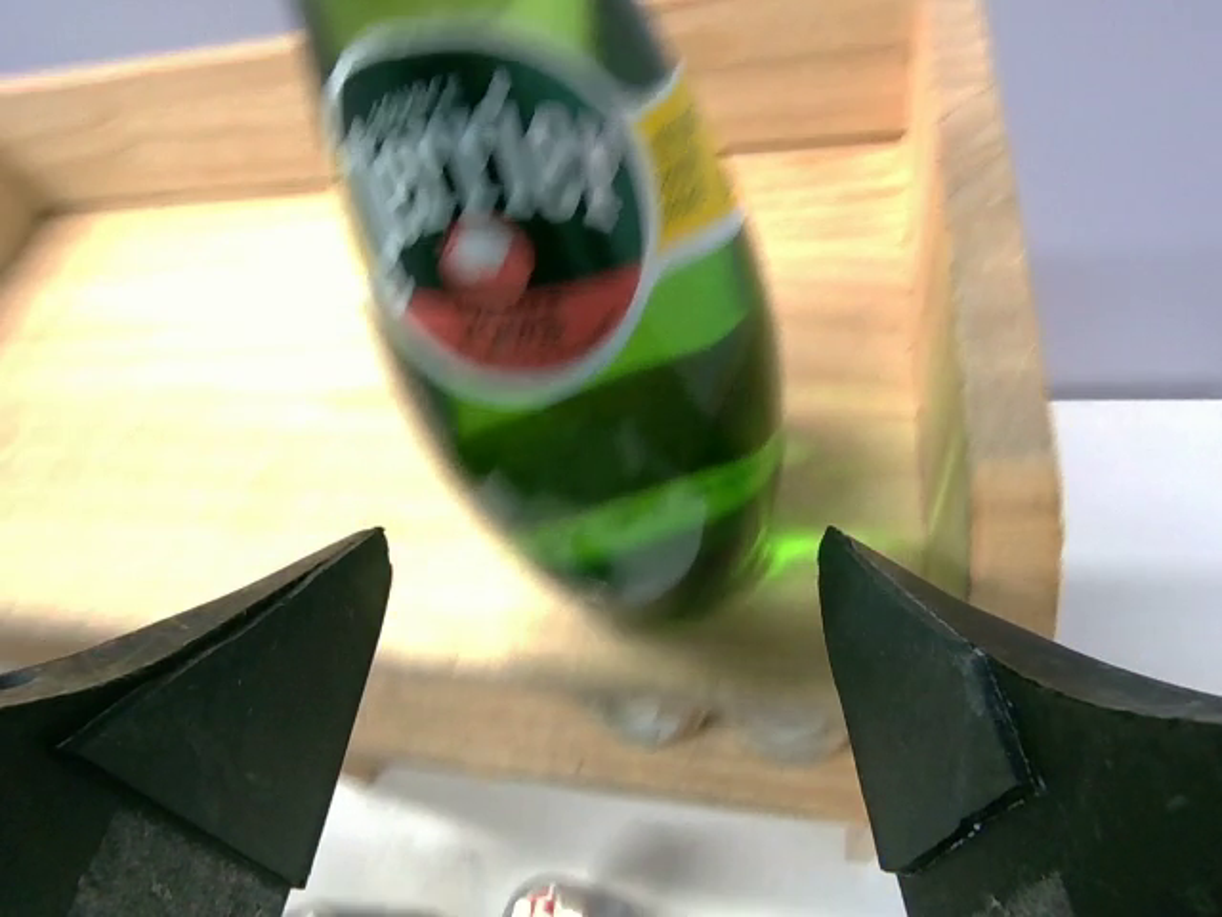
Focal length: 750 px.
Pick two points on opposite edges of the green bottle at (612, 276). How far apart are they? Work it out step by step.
True size ≈ 5.3 cm
Edges: (383, 338), (746, 241)
Size in the image = √((746 − 383)² + (338 − 241)²) = 376 px
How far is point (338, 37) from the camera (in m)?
0.08
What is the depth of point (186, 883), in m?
0.08
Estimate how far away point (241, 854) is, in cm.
9.4
